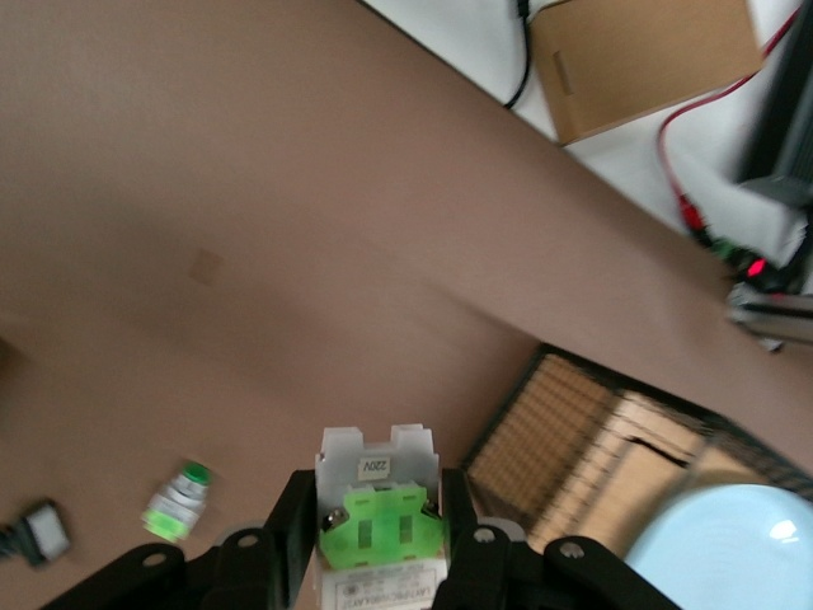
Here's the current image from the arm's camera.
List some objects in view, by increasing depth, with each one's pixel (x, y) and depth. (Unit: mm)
black wire mesh basket: [579, 446]; 356 mm
light blue plate: [739, 547]; 364 mm
small bottle with green cap: [172, 514]; 448 mm
brown cardboard box: [601, 65]; 451 mm
red cable: [691, 215]; 507 mm

